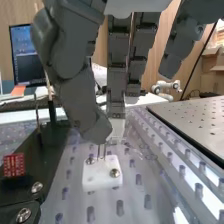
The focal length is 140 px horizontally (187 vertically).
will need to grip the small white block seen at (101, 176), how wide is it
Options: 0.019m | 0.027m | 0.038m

0.038m

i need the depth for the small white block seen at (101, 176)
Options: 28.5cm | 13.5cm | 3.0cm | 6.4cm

13.5cm

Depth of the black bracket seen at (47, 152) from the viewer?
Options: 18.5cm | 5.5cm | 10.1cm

18.5cm

